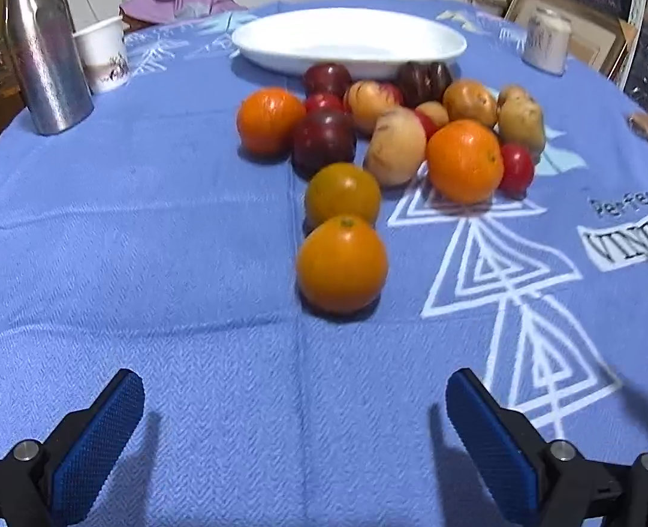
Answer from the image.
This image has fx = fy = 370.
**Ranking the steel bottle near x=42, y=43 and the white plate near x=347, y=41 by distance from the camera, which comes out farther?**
Farther: the white plate

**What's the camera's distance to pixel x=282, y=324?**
It's about 0.152 m away.

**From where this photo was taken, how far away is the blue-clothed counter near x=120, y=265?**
Somewhere near 0.172 m.

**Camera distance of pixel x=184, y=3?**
The depth is 0.899 m.

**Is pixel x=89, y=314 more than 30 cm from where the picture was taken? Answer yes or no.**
No.

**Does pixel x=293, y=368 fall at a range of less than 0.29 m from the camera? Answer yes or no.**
Yes.

